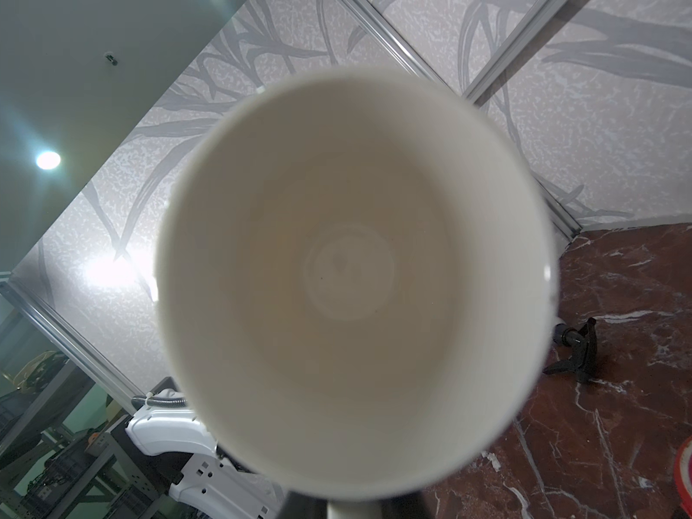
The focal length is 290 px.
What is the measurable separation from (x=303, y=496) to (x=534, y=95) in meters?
0.691

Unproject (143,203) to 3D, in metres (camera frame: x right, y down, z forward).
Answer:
(-0.494, -0.128, 0.723)

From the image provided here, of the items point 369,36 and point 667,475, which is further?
point 369,36

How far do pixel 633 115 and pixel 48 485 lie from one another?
318.0 centimetres

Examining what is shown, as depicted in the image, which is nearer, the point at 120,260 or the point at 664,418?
the point at 664,418

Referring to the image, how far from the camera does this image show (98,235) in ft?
2.369

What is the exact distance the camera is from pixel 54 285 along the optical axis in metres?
0.723

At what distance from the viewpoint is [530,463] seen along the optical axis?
394 millimetres

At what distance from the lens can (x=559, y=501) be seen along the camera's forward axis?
338 mm

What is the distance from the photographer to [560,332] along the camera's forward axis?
45.8 centimetres

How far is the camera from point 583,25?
410mm

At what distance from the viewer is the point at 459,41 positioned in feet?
1.903

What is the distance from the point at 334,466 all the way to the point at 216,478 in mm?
459

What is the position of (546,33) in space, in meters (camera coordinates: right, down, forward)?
(0.312, -0.328, 0.452)

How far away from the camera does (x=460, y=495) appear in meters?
0.445

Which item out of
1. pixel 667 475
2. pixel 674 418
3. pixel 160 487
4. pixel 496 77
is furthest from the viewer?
pixel 496 77

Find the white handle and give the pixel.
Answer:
(352,509)

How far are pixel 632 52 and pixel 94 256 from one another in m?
1.086
